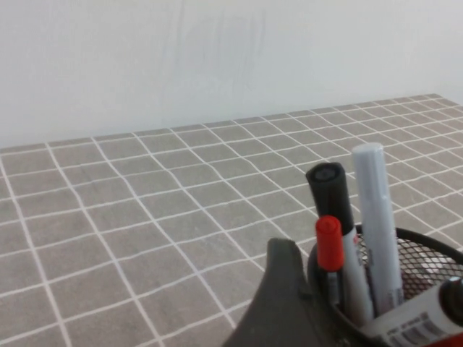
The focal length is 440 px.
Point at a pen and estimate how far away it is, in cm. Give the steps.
Position in the image: (378, 227)
Edges: (362, 230), (394, 226)
Apparent size = √((394 − 362)² + (230 − 226)²) = 32 px
True size ≈ 1.5 cm
Distance = focal length × true size / apparent size = 440 × 1.5 / 32 = 20.6 cm
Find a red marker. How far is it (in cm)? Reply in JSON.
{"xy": [330, 252], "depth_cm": 16.8}
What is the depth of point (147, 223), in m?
0.37
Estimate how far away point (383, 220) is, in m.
0.21
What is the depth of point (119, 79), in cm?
49.7
